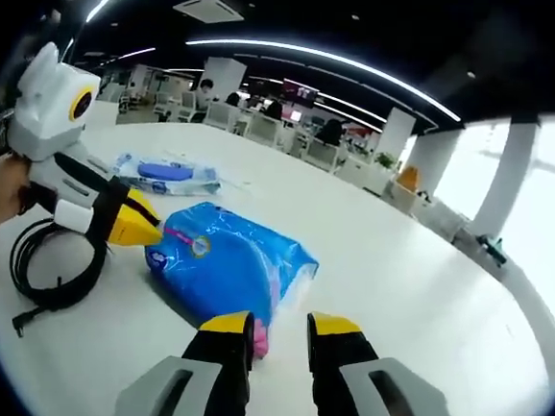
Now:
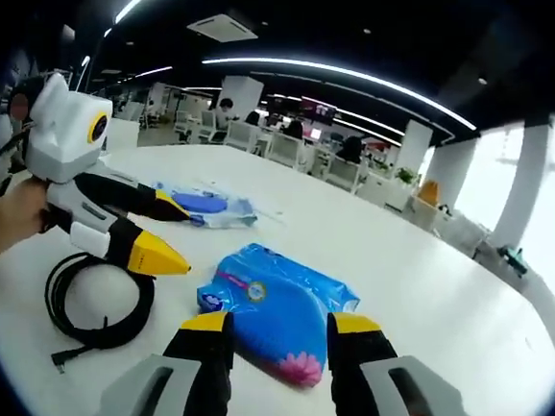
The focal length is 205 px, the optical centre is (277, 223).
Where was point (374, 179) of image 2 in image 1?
[353, 162]
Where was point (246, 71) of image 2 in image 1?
[230, 53]
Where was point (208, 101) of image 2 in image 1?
[190, 82]
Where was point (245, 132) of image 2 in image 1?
[224, 112]
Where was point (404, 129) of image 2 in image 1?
[387, 116]
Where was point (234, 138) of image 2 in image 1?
[213, 119]
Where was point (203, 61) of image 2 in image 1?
[186, 43]
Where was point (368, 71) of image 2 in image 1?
[354, 57]
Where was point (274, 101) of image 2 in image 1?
[255, 83]
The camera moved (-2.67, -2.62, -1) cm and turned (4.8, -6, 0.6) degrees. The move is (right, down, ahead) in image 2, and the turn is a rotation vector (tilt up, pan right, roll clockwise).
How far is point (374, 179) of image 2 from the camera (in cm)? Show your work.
Same point in image 1: (353, 162)
Lens distortion: too large to triangulate
Estimated depth ≈ 274.2 cm
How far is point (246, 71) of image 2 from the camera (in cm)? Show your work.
Same point in image 1: (230, 53)
Lens distortion: too large to triangulate
Estimated depth ≈ 450.1 cm
